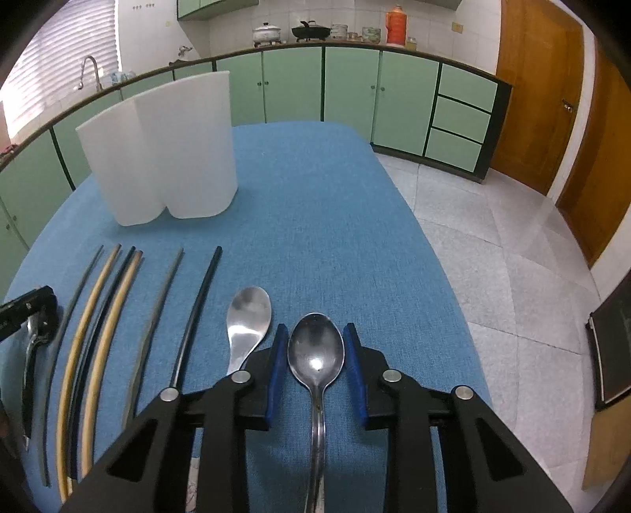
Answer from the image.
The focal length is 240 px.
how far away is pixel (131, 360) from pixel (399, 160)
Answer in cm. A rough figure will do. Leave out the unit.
172
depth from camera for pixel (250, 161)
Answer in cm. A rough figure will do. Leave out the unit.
28
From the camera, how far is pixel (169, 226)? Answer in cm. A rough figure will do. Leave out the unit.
19
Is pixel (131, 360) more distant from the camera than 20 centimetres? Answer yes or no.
No.
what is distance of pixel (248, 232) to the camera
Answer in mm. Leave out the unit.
185
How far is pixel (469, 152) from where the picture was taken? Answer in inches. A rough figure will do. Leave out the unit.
48
